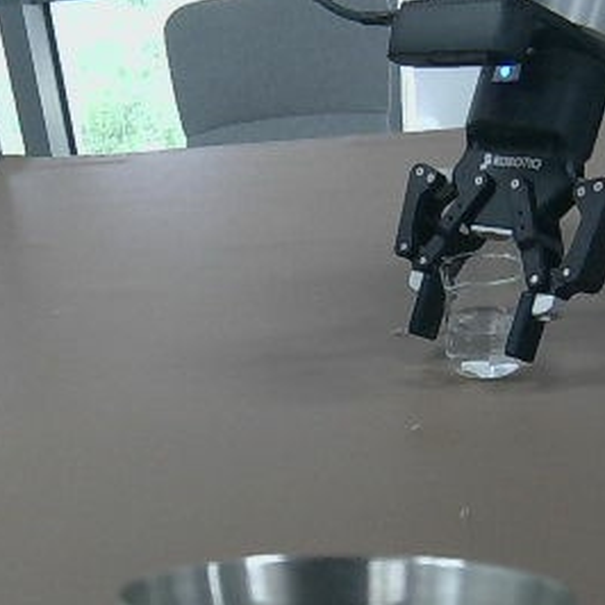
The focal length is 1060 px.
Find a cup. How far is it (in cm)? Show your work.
Position in the image: (485, 280)
Opposite edges: (481, 251), (484, 378)
Apparent size = √((484 - 481)² + (378 - 251)²) = 127 px
True size ≈ 7.7 cm
Depth = focal length · true size / apparent size = 1060 · 7.7 / 127 = 64.3 cm
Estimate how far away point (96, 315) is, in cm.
76.8
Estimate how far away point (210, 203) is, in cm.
97.8
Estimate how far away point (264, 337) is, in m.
0.701
